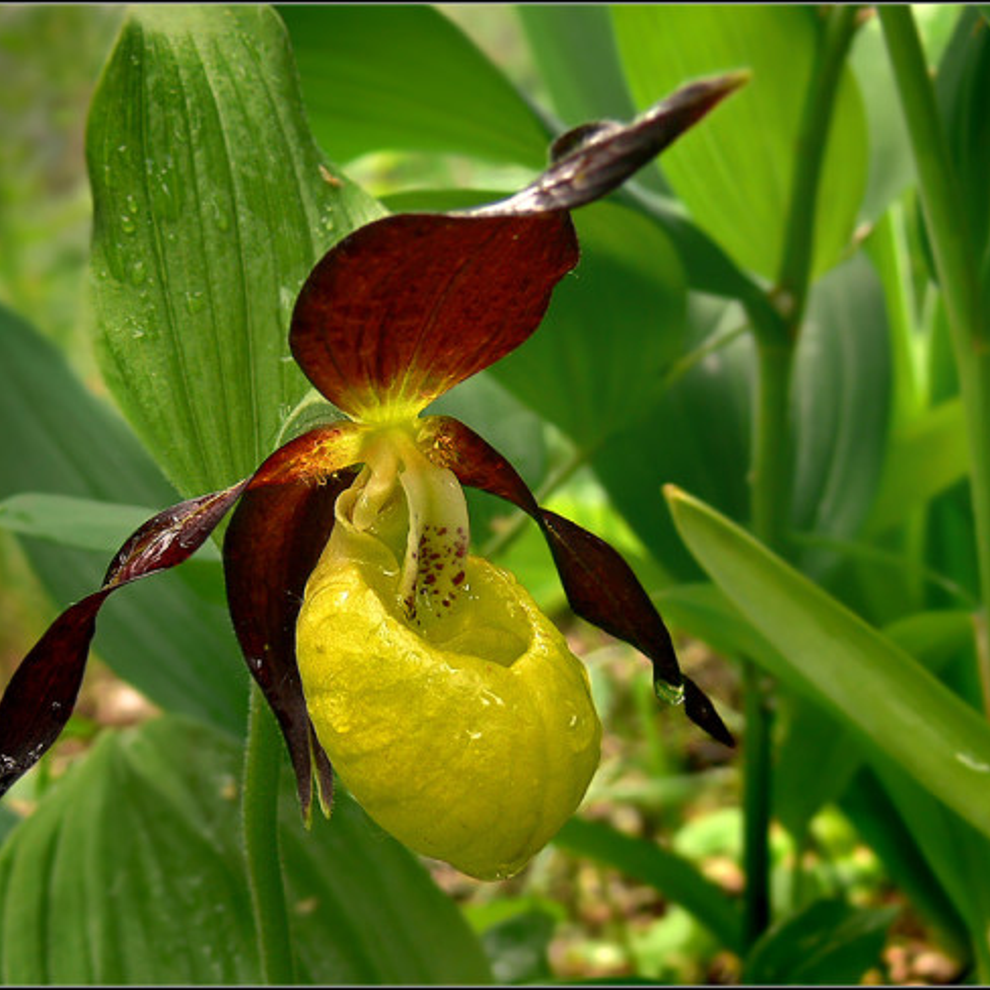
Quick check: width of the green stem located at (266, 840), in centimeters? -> 0.3 cm
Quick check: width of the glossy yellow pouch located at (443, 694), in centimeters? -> 2.3 cm
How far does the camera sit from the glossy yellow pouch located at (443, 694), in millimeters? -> 139 mm
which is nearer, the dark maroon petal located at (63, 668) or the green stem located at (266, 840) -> the dark maroon petal
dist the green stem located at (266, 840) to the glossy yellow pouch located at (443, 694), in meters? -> 0.035 m
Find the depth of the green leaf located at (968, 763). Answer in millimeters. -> 178 mm
